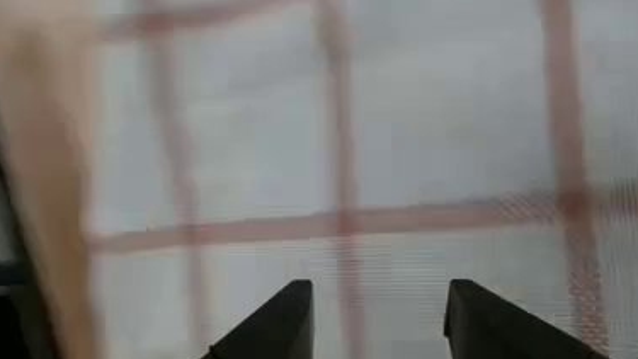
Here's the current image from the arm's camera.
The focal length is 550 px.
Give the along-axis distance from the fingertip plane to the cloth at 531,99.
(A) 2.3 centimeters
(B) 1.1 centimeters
(A) 2.3 centimeters
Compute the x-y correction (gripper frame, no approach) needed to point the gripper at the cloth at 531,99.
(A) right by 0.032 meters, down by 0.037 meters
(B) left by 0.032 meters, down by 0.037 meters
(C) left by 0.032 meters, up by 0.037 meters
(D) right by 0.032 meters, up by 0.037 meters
(D) right by 0.032 meters, up by 0.037 meters
